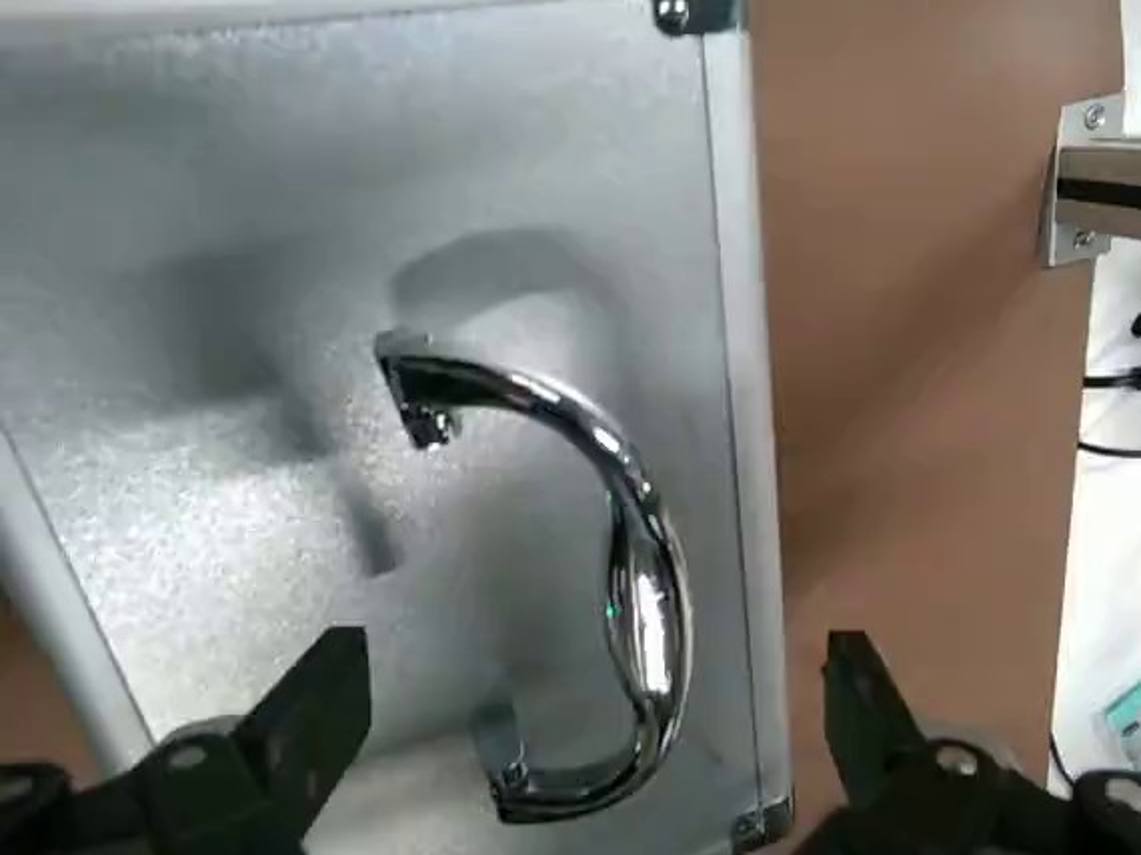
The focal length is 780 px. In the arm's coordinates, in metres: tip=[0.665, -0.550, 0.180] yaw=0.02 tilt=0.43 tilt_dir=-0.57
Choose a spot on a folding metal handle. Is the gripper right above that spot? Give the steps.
Folding metal handle: at (623, 561)
Going straight down, the gripper lands at: (577, 588)
Offset right in the picture ≈ 0.007 m
Offset up in the picture ≈ 0.013 m
Picture right, in the arm's axes = (cos(yaw), sin(yaw)) = (cos(0.02), sin(0.02)) = (1.000, 0.020)
Picture up, in the arm's axes = (-sin(yaw), cos(yaw)) = (-0.020, 1.000)
Move = offset right × picture right + offset up × picture up = 0.007 × (1.000, 0.020) + 0.013 × (-0.020, 1.000) = (0.007, 0.013) m
Target = tip + move = (0.665, -0.550) + (0.007, 0.013) = (0.672, -0.537) m
Distance to move = √(0.007² + 0.013²) = 0.015 m
Lined up (within 0.02 m)? 0.015 < 0.02, so yes
